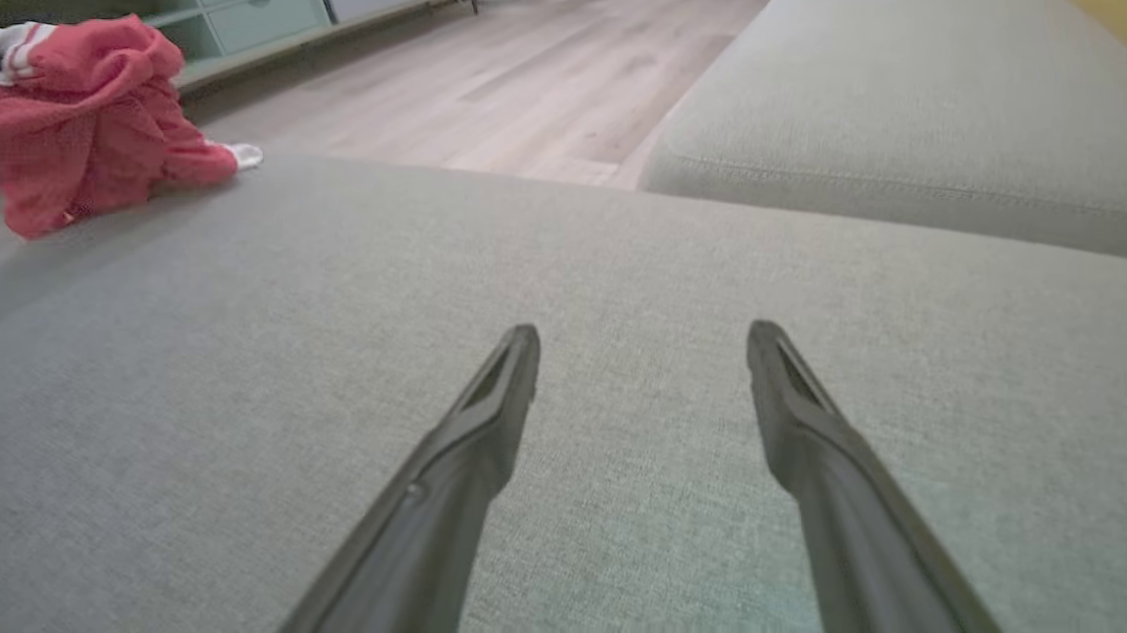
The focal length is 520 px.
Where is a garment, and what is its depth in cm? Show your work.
Pixel: (78, 119)
Endpoints: (75, 24), (130, 205)
Size in the image = sqrt((130 - 75)**2 + (205 - 24)**2) = 189 px
Physical size ~ 13.0 cm
Depth = focal length * physical size / size in the image = 520 * 13.0 / 189 = 35.8 cm
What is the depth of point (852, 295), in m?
0.247
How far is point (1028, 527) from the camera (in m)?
0.155
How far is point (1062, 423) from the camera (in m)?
0.183
